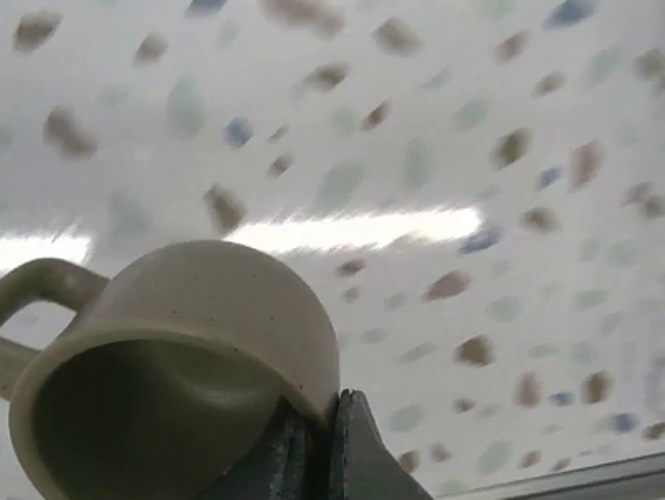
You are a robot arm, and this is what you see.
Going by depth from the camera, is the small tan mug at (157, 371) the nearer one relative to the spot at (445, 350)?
Yes
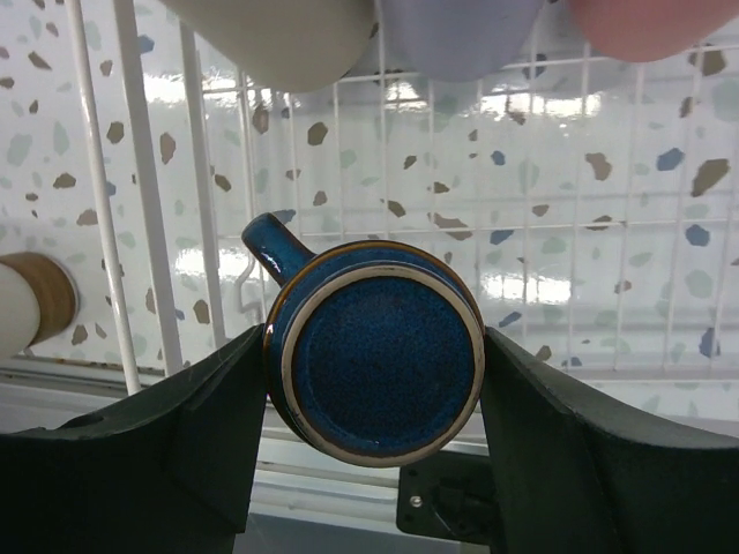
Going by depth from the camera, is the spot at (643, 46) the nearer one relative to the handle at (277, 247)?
No
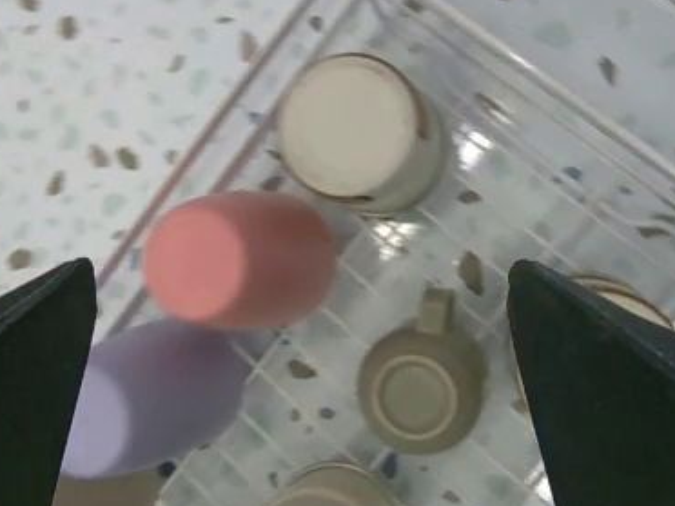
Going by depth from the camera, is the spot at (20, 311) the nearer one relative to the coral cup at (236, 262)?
Yes
